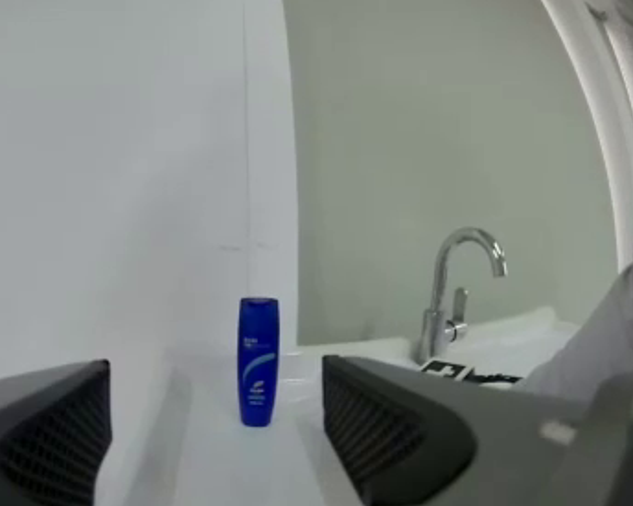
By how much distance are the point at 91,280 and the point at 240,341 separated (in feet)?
1.10

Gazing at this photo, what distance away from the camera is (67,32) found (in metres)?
0.36

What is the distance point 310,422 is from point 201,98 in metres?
0.60

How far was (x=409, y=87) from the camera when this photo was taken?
0.76m

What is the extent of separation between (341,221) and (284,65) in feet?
1.26

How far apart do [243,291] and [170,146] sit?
0.31 meters

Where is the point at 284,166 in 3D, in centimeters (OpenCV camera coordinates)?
(-5.6, -16.3, 51.1)

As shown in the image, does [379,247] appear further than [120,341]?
Yes

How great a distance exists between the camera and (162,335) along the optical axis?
1.477 feet

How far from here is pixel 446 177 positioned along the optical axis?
2.605ft

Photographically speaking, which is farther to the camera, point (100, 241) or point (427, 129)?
point (427, 129)

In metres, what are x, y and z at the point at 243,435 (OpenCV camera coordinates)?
(-0.080, 0.244, 0.329)

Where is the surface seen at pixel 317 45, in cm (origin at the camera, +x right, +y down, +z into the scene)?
(3.9, -57.9, 68.1)

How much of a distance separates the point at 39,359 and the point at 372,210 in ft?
2.81

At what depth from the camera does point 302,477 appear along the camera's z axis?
275 mm

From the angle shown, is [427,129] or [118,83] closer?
[118,83]

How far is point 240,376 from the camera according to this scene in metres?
0.35

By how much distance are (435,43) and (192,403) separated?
3.847ft

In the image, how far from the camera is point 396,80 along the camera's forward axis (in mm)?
751

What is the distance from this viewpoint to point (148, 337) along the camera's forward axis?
44.2 cm

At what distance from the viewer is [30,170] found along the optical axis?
14.03 inches
